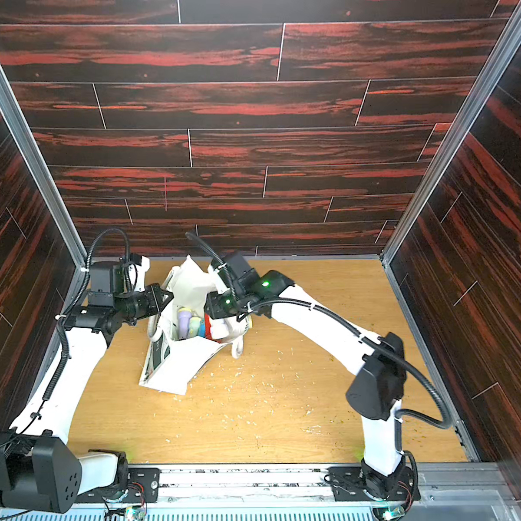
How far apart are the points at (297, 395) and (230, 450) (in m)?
0.238
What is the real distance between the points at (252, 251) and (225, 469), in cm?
74.7
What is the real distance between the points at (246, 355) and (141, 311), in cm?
40.9
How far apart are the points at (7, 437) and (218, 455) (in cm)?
53.4
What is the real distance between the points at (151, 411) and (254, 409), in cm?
28.0
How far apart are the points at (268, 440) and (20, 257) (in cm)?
82.8
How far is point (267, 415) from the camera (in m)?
0.857
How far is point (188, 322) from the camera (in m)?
0.983
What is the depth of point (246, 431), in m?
0.832
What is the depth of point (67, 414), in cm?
44.9
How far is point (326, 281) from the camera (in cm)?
115.6
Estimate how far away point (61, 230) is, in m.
1.107
